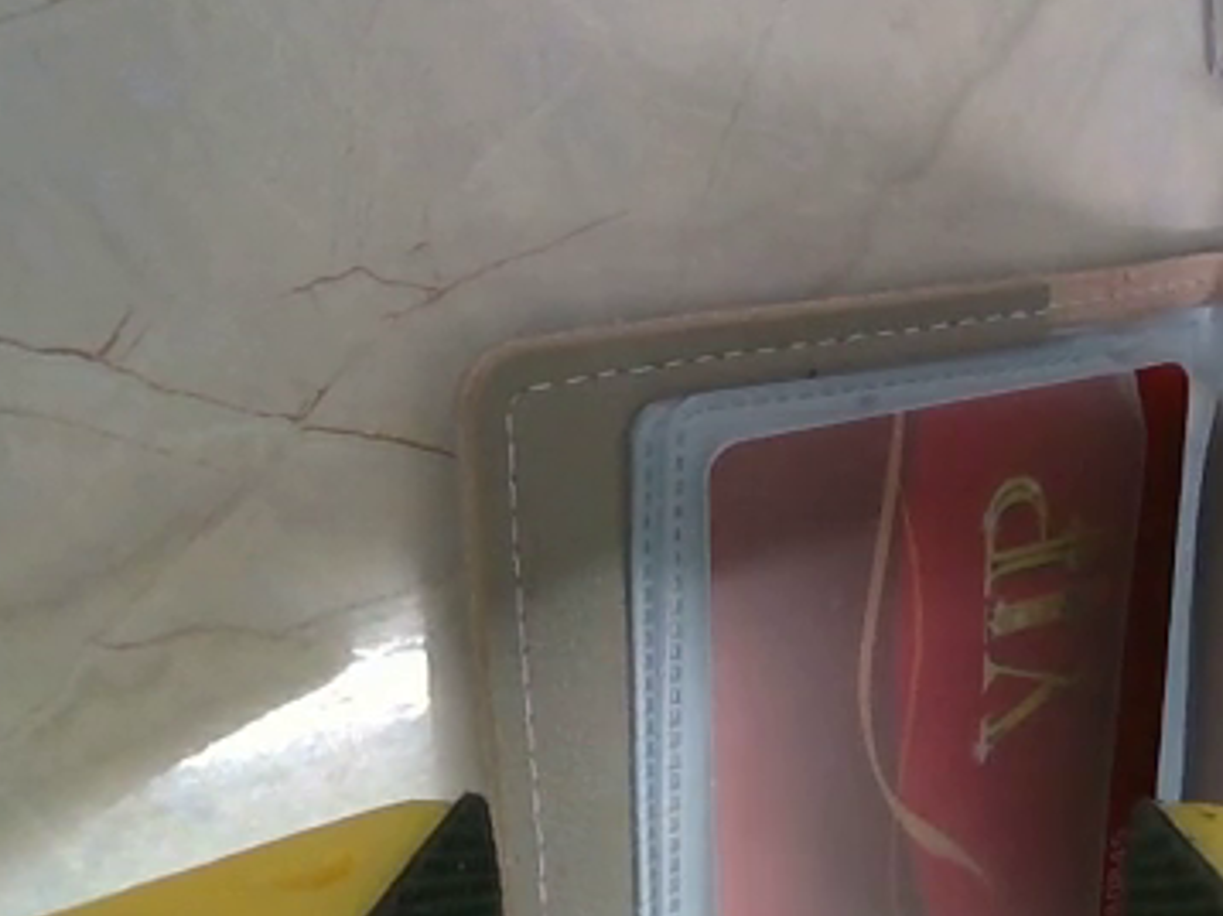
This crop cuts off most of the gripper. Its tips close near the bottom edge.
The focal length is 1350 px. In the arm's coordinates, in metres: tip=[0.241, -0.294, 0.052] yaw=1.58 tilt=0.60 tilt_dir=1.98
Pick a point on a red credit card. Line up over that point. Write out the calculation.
Red credit card: at (937, 599)
Going straight down, the gripper lands at: (648, 726)
Error right in the picture ≈ 0.029 m
Error up in the picture ≈ 0.005 m
Picture right, in the arm's axes = (cos(yaw), sin(yaw)) = (cos(1.58), sin(1.58)) = (-0.009, 1.000)
Picture up, in the arm's axes = (-sin(yaw), cos(yaw)) = (-1.000, -0.009)
Move = error right × picture right + error up × picture up = 0.029 × (-0.009, 1.000) + 0.005 × (-1.000, -0.009) = (-0.005, 0.029) m
Goal = tip + move = (0.241, -0.294) + (-0.005, 0.029) = (0.236, -0.265) m
Length of the move = √((-0.005)² + 0.029²) = 0.029 m
Lined up before moving (within 0.02 m)? 0.029 ≥ 0.02, so no
